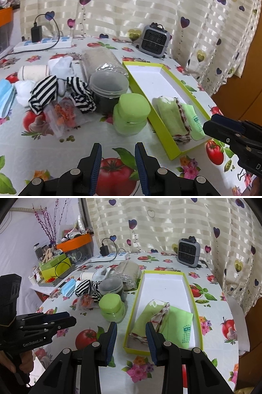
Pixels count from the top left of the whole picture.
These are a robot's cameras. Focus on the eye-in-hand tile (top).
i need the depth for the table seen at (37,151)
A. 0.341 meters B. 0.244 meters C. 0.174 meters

C.

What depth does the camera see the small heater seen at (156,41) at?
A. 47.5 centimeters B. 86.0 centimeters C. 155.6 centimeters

A.

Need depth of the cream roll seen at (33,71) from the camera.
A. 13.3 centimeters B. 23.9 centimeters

B.

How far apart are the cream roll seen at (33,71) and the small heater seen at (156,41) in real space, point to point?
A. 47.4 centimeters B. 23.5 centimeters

A.

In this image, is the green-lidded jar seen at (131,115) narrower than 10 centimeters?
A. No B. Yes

B.

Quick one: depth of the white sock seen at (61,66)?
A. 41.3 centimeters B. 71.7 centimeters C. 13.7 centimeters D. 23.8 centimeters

D.

